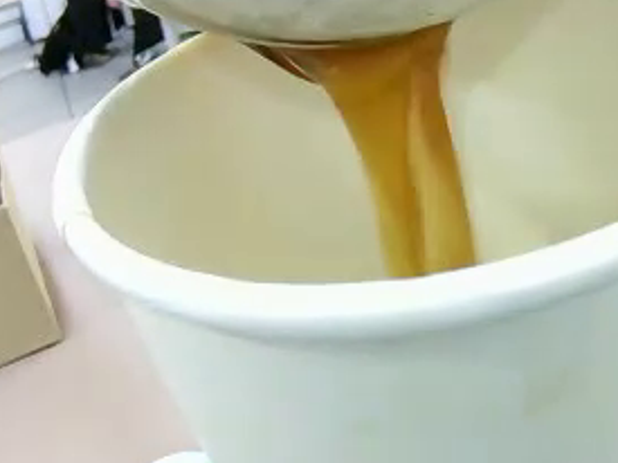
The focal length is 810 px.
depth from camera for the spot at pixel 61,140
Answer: 81.3 centimeters
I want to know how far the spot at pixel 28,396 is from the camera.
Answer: 43.7 centimeters
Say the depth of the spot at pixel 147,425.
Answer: 39.6 centimeters
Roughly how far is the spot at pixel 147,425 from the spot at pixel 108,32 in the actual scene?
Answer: 447.1 centimeters
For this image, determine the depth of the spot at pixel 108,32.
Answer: 455.8 centimeters
